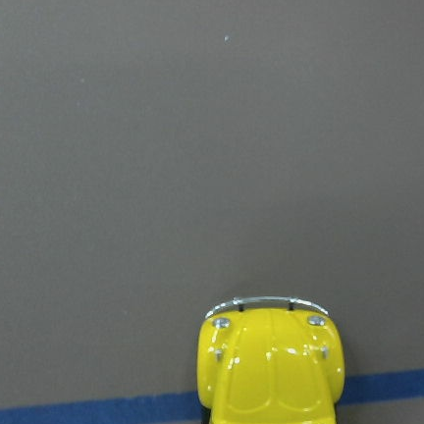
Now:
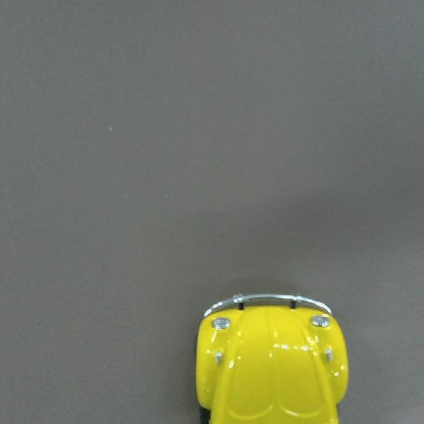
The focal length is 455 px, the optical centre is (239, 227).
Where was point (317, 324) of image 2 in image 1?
moved
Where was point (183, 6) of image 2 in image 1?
out of view
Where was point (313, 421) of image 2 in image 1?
moved
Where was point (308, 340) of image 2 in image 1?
moved
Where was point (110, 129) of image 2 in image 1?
out of view
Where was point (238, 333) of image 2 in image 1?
moved
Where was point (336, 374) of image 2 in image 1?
moved
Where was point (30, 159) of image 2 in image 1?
out of view
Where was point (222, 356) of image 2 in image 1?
moved
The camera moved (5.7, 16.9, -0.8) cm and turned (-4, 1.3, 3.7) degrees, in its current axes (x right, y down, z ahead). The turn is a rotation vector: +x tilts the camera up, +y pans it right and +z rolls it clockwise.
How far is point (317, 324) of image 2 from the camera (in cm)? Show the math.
Match in image 1: it moved, so can't triangulate
Estimated depth ≈ 13.7 cm
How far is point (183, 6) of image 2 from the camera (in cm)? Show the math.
Match in image 1: out of view, so can't triangulate
Estimated depth ≈ 17.5 cm
